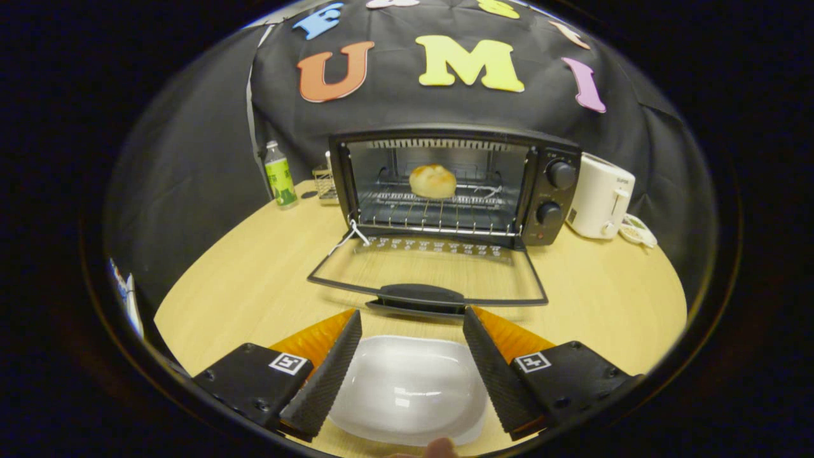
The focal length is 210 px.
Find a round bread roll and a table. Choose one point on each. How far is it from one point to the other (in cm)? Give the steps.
Round bread roll: at (432, 180), depth: about 27.8 cm
Table: at (241, 280), depth: about 21.8 cm
Difference across the image: about 33.2 cm
Depth difference = 27.8 - 21.8 = 6.0 cm
Distance = sqrt(difference across the image^2 + depth difference^2) = sqrt(33.2^2 + 6.0^2) = 33.7 cm
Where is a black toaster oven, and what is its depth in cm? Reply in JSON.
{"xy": [547, 184], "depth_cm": 20.9}
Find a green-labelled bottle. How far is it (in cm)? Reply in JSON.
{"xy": [280, 175], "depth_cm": 39.5}
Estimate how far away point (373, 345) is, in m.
0.15
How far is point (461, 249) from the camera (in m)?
0.28
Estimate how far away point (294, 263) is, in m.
0.26
